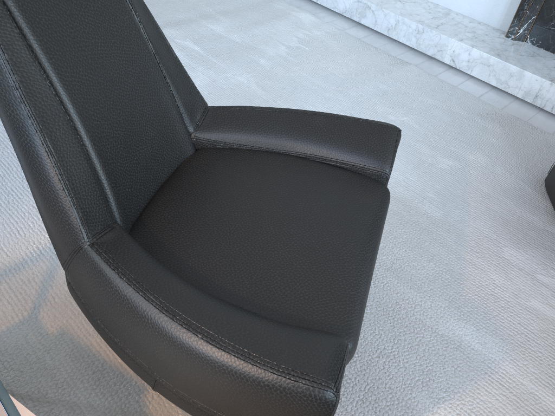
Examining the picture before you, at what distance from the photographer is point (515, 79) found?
7.83 feet

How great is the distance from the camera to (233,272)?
965 millimetres

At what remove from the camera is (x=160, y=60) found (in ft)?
3.67

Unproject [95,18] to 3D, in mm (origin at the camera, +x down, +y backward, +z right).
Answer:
(-335, -946, -359)

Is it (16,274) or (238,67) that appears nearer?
(16,274)

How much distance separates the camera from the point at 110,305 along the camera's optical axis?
2.85 ft

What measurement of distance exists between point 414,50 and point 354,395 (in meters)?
2.12

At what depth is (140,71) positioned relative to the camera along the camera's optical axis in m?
1.06

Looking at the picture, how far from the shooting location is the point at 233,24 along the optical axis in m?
2.70

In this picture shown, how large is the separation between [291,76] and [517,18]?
1.28 metres

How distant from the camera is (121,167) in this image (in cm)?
101

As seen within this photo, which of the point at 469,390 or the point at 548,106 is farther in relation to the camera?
the point at 548,106

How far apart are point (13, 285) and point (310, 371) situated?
3.10ft

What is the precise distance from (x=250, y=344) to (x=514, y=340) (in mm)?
918

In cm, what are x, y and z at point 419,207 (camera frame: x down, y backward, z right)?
(7, -172, 51)

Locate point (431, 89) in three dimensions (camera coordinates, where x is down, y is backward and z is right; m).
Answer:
(-0.50, -2.40, 0.77)

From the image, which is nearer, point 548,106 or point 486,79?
point 548,106

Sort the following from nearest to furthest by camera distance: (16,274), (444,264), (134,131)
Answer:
(134,131) < (16,274) < (444,264)

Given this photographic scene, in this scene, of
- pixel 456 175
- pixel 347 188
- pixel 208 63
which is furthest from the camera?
pixel 208 63

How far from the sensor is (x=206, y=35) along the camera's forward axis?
2.56m

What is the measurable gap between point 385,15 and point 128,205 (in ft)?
7.27

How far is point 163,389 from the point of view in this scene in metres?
0.88

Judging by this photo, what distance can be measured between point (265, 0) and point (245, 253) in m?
2.44
